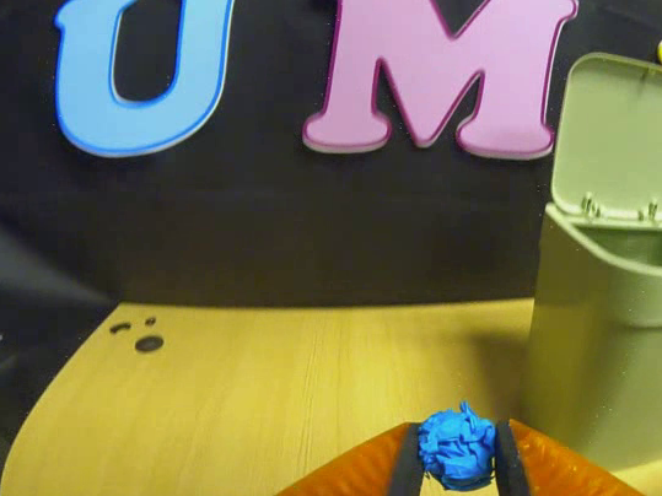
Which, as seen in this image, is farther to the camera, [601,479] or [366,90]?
[366,90]

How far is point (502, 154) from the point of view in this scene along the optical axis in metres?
0.509

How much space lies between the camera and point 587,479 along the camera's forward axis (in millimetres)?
72

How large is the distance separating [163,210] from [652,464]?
75.4 cm

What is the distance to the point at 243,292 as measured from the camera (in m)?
0.660

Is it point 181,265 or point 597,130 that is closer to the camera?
point 597,130

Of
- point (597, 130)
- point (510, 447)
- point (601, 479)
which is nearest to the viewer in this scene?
point (601, 479)

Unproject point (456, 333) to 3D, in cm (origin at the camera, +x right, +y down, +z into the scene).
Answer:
(19.1, 15.3, 57.8)

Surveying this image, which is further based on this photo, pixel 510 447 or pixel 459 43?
pixel 459 43

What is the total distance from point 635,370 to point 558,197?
0.232 m

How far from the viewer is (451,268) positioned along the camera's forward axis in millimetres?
616

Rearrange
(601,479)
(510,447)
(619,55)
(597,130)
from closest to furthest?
(601,479) → (510,447) → (597,130) → (619,55)

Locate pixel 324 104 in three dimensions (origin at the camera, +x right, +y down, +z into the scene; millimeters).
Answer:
(-18, -212, 490)

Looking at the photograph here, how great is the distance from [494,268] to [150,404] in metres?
0.591

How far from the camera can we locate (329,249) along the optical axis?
60.8cm

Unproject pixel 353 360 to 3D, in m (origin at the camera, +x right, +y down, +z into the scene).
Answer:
(0.025, 0.181, 0.543)

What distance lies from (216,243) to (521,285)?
0.522 metres

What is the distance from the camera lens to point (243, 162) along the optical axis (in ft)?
1.757

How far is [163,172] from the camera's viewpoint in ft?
1.779

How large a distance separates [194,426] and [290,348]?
21.1 centimetres

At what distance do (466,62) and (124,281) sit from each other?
68.7 centimetres

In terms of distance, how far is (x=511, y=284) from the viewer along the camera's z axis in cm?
62.6

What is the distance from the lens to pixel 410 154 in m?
0.521
